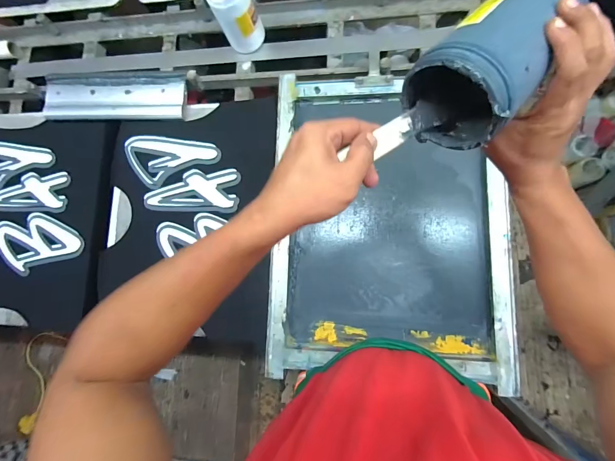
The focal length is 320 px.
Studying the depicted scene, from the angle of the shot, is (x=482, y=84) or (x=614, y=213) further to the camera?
(x=614, y=213)

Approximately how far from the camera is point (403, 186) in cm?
69.4

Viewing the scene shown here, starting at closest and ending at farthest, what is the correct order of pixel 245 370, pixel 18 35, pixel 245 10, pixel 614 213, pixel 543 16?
pixel 543 16 < pixel 245 10 < pixel 18 35 < pixel 614 213 < pixel 245 370

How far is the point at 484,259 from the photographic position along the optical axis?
64.3 centimetres

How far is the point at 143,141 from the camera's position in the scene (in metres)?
0.82

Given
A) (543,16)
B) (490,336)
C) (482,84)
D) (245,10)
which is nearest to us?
(482,84)

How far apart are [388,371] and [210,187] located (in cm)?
57.0

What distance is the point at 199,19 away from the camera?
87.3 cm

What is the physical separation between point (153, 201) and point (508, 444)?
797 mm

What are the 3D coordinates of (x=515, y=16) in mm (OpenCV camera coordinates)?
(173, -178, 263)

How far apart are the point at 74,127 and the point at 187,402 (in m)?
1.28

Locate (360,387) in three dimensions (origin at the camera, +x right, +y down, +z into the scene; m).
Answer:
(0.060, 0.175, 0.352)

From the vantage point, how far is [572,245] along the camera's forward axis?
32.7 cm

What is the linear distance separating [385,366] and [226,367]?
128.0cm

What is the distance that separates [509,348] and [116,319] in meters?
0.66

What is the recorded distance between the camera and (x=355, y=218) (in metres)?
0.70

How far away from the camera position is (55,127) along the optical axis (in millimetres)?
885

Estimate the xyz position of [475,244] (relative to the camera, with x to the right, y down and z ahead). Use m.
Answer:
(0.347, 0.029, 0.652)

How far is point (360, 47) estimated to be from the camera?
0.76 m

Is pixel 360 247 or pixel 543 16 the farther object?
pixel 360 247

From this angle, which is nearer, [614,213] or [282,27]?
[282,27]

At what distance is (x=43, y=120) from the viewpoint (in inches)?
33.73

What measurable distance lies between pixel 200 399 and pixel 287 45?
5.007 feet
